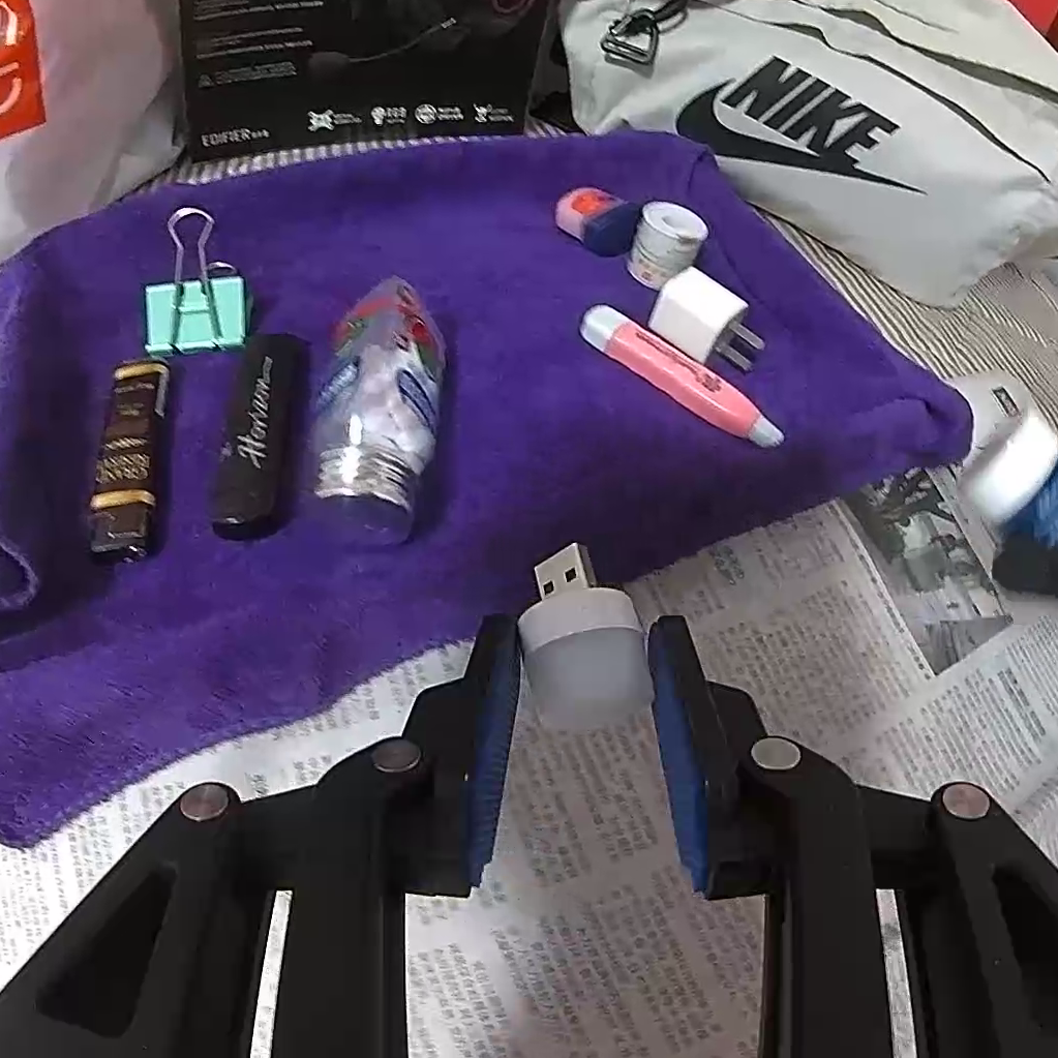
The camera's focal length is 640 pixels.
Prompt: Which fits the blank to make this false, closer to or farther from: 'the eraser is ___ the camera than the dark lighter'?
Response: closer to

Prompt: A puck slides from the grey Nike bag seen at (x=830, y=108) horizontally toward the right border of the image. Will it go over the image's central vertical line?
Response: no

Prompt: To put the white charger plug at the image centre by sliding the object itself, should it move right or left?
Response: left

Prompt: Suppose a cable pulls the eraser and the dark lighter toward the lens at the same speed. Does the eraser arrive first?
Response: no

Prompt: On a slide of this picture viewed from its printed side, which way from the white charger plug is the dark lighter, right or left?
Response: left

